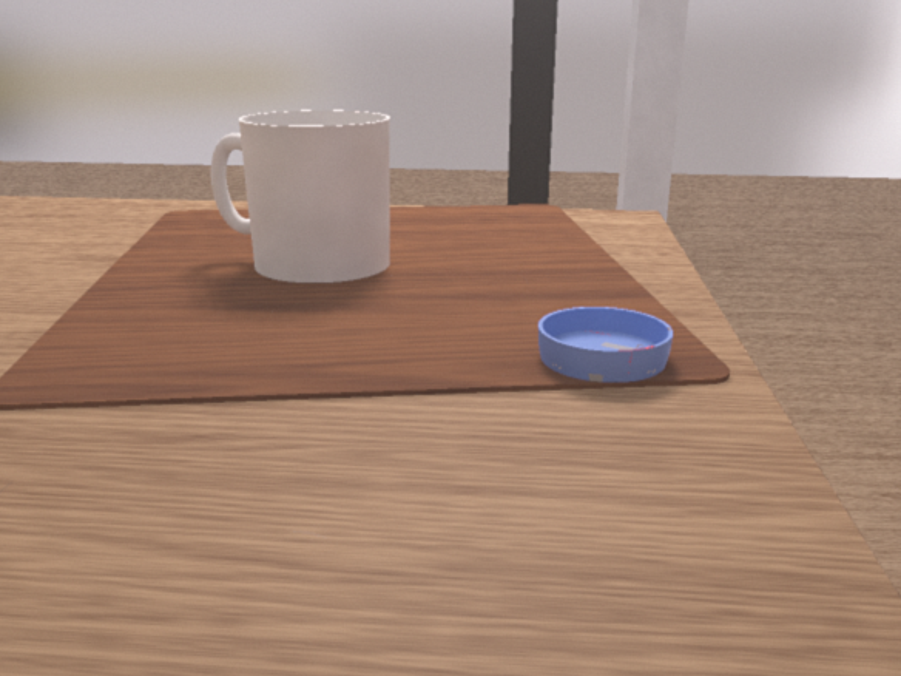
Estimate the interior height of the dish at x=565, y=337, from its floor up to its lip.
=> 1 centimetre.
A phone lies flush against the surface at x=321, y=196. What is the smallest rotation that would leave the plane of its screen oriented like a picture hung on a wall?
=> 1 deg.
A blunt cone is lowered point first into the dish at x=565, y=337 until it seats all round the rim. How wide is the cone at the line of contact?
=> 6 centimetres.
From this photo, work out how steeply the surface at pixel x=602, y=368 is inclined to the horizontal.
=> 83 deg.
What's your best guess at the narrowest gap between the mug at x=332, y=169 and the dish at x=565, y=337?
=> 15 centimetres.
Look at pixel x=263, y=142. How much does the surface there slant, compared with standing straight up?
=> 1 deg.
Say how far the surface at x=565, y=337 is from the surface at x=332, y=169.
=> 18 centimetres.
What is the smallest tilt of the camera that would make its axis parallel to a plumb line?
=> 70 deg.
